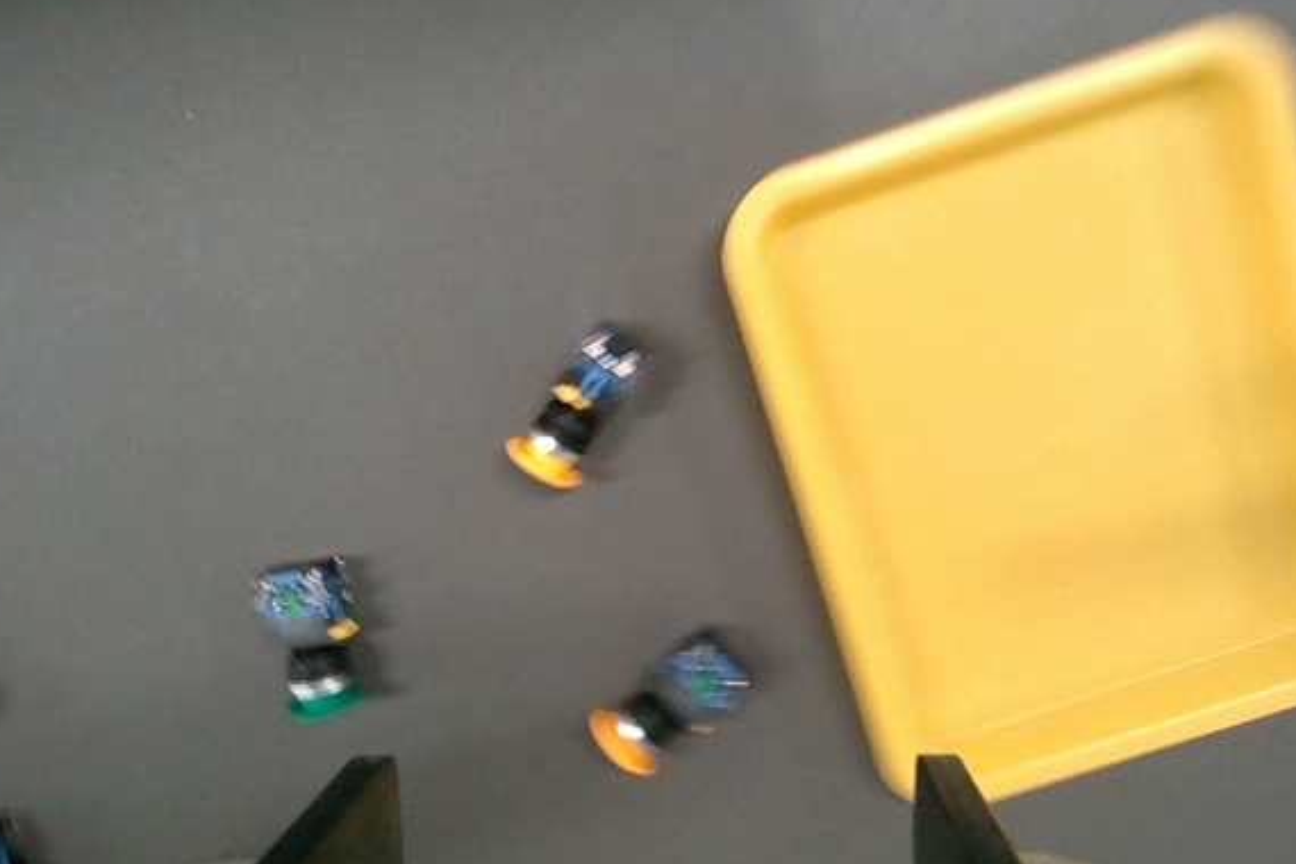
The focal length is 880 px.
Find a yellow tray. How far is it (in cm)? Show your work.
Position in the image: (1076, 380)
Edges: (990, 98), (1191, 741)
Size in pixels = sqrt((1191 - 990)^2 + (741 - 98)^2) = 674 px
Physical size: about 33.5 cm
Depth = focal length * physical size / size in pixels = 880 * 33.5 / 674 = 43.7 cm
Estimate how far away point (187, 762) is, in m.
0.483
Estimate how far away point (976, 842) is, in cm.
11.8
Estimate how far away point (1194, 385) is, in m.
0.443
